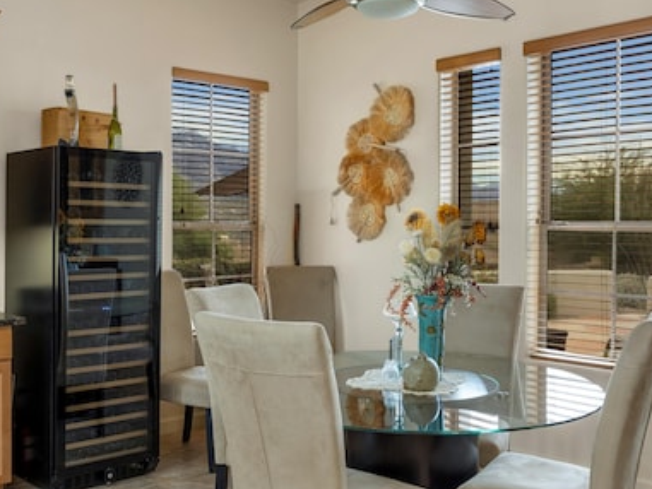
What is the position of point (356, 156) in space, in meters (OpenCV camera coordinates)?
(0.21, -0.60, 5.27)

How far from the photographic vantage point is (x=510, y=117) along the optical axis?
14.5 feet

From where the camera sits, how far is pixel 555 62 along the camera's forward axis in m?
4.27

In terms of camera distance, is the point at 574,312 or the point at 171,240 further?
the point at 171,240

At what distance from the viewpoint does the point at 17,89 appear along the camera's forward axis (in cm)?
430

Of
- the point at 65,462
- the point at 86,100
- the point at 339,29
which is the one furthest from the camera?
the point at 339,29

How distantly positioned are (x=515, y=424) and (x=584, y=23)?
2.54 metres

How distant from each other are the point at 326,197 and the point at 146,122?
1382 mm

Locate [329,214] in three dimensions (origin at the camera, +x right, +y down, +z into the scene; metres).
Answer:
(0.02, -0.21, 5.50)

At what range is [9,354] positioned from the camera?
148 inches

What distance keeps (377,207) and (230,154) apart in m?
1.10

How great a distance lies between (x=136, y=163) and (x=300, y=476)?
7.77 feet

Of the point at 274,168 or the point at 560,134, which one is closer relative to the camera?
the point at 560,134

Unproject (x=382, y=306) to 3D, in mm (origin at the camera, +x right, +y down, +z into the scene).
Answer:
(373, 414, 5154)

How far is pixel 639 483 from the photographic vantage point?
3901 millimetres

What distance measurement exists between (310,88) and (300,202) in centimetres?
84

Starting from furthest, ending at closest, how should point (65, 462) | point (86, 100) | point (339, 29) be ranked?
1. point (339, 29)
2. point (86, 100)
3. point (65, 462)

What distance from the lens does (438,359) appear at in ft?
10.3

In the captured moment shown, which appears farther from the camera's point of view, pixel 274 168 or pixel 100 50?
pixel 274 168

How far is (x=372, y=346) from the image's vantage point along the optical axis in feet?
17.1

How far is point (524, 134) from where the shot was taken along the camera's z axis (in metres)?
4.37

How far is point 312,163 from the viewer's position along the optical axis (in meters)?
5.62

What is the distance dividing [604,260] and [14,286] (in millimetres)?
3144
